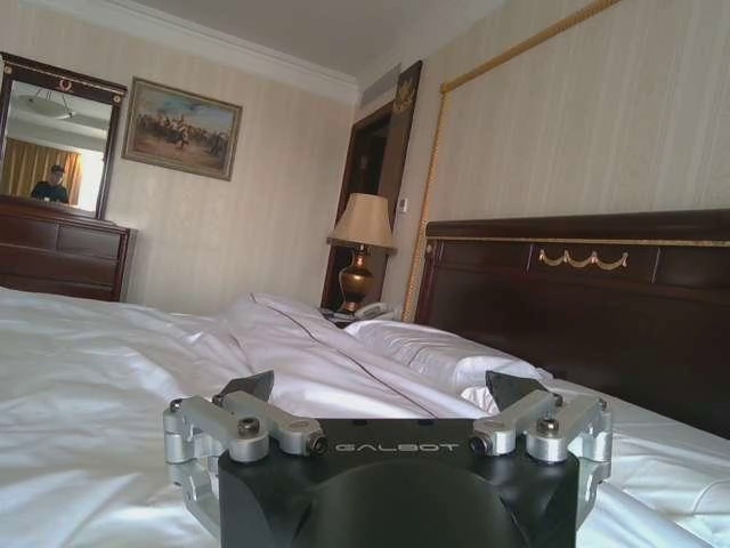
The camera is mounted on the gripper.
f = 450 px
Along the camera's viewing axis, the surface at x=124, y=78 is 329 cm out.
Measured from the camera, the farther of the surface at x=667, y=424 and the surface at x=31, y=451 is the surface at x=667, y=424.
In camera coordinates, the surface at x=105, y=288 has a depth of 295 cm.
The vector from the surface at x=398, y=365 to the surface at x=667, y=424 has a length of 61 cm.
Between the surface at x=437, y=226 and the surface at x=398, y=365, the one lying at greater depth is the surface at x=437, y=226.
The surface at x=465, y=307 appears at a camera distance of 198 cm.
